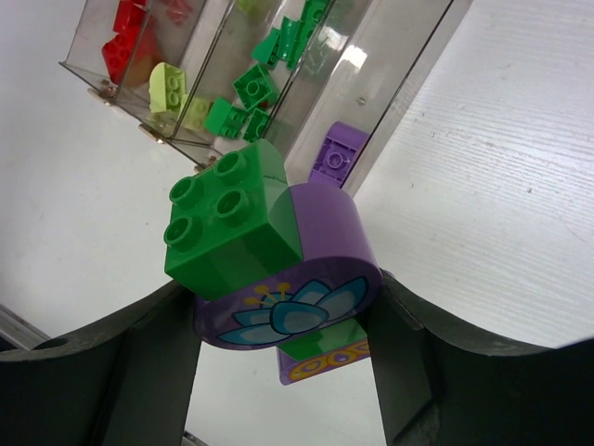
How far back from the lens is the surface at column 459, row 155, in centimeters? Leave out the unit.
29.5
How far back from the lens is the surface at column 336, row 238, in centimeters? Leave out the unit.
10.8
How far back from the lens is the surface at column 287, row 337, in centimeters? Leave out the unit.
13.4
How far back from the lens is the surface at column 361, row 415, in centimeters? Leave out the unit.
34.6
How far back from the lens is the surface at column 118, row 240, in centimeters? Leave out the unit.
44.3
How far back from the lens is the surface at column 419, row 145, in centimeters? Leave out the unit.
30.6
